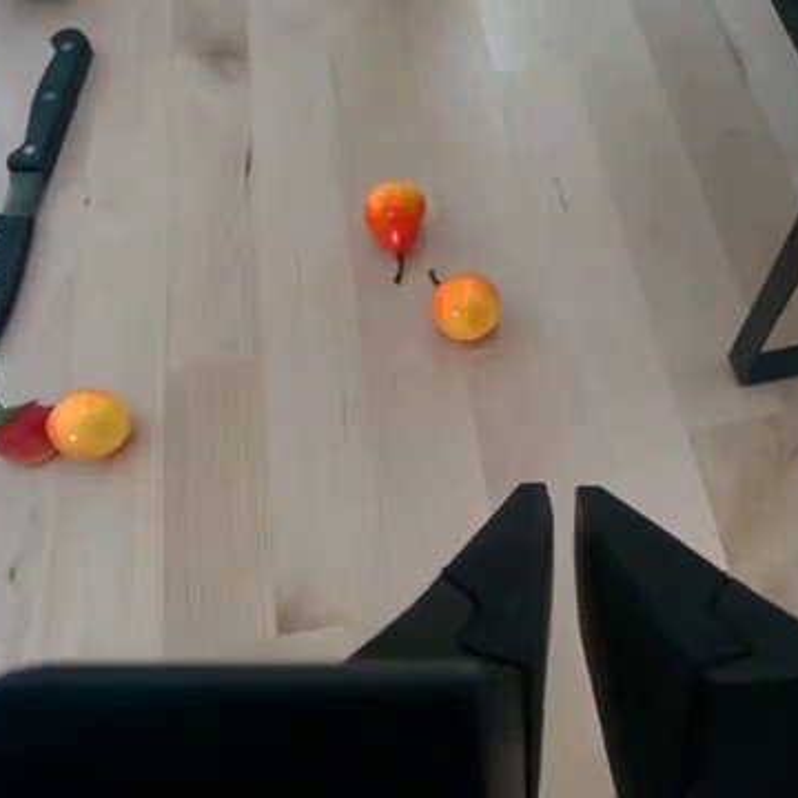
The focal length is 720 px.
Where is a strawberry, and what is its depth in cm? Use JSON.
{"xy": [12, 424], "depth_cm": 31.3}
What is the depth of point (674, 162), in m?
0.391
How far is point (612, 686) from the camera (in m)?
0.085
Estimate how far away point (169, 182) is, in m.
0.391
